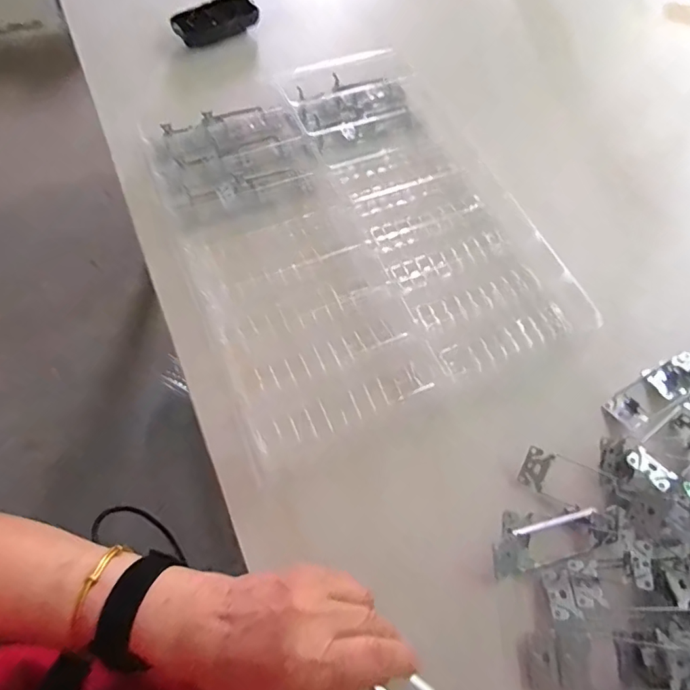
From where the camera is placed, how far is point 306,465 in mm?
410

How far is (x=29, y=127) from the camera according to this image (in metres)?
1.68

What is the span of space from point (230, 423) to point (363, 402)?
118 mm

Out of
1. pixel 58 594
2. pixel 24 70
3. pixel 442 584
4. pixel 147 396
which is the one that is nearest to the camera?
pixel 58 594

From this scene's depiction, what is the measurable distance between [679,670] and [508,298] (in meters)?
0.31

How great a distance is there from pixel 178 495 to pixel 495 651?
911 mm

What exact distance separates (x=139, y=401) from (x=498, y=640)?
41.68 inches

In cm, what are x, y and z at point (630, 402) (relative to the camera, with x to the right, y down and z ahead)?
(25.1, 5.1, 42.2)

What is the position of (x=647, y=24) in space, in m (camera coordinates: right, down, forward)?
(0.450, -0.477, 0.715)

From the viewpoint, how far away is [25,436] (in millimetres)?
1114

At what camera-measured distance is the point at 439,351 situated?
44.5 cm

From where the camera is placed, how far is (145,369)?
1.25 m

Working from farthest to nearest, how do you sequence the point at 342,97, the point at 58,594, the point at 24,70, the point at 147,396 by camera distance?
the point at 24,70 → the point at 147,396 → the point at 342,97 → the point at 58,594

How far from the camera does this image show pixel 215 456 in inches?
15.92

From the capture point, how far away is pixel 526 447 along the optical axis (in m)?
0.40

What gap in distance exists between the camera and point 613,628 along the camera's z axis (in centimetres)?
33.3

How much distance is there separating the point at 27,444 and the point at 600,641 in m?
1.19

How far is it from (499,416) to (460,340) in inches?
3.10

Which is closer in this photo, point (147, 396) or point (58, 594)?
point (58, 594)

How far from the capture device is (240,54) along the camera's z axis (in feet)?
2.06

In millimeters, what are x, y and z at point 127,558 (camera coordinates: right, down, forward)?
(-148, 145, 327)

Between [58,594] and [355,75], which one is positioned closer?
[58,594]

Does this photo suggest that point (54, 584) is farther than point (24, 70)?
No
